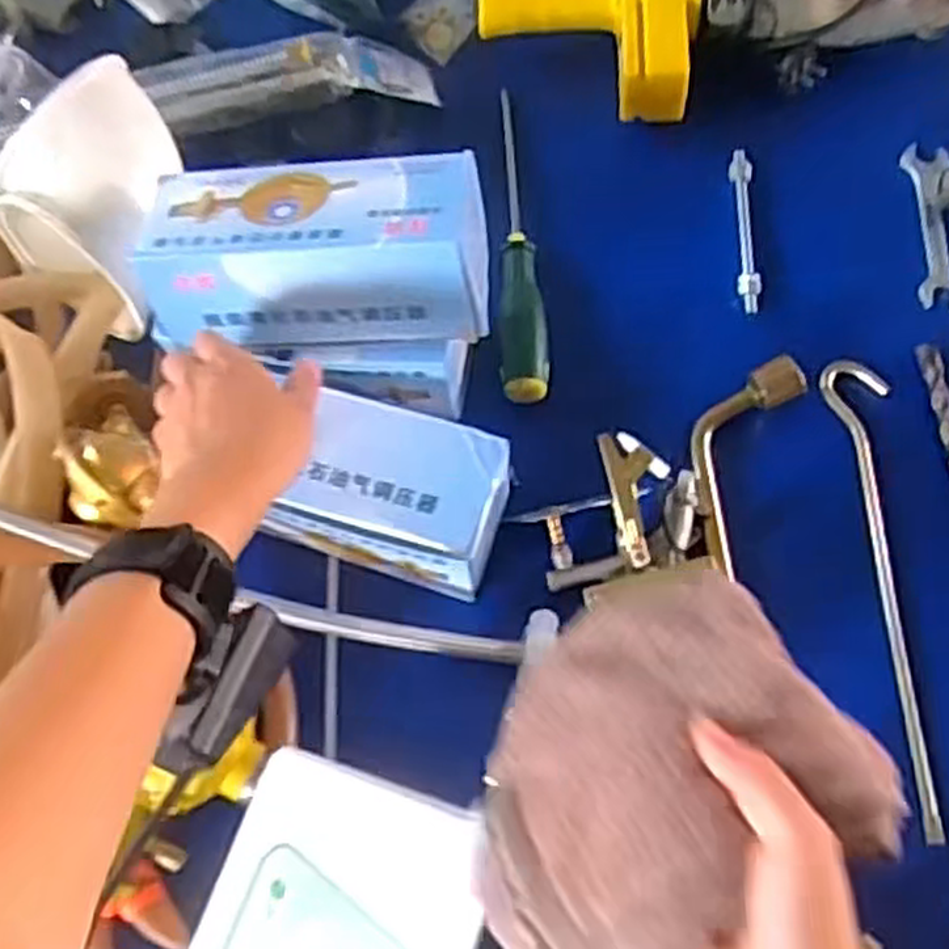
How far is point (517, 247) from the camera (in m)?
0.666
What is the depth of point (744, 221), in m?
0.677
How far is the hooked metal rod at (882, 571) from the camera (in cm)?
59.5
